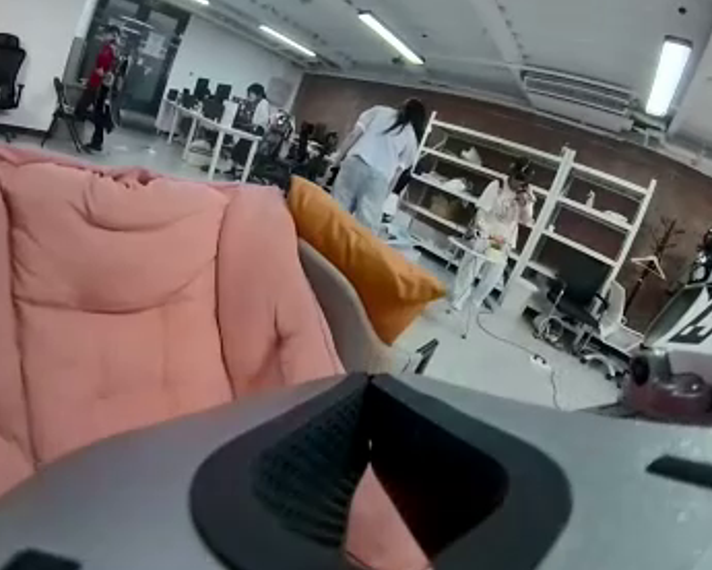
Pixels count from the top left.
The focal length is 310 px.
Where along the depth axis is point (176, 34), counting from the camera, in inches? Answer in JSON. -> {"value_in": 136.6}
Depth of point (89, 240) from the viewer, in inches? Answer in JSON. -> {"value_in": 15.1}
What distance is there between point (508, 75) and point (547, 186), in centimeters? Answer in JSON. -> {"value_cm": 158.0}
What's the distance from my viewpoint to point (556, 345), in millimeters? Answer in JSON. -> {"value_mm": 2924}
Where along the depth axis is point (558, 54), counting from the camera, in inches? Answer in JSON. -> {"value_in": 95.4}
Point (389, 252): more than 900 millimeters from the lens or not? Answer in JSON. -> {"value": false}
